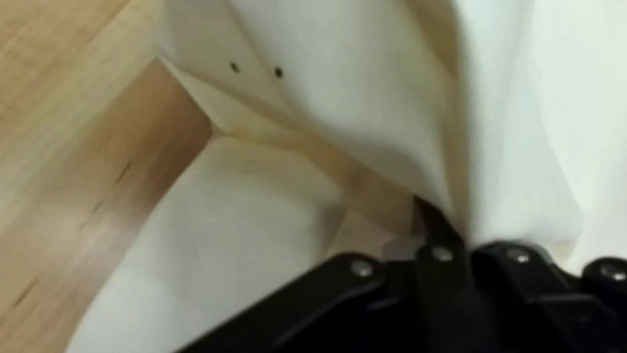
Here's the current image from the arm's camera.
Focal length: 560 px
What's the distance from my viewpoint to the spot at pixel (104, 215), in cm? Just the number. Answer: 24.3
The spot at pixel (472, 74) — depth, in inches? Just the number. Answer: 5.2
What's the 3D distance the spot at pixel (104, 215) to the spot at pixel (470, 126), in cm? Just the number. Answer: 16.9
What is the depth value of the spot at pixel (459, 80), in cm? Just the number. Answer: 13.6
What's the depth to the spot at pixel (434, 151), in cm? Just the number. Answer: 14.5
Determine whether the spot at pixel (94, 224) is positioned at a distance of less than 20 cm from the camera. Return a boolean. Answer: False
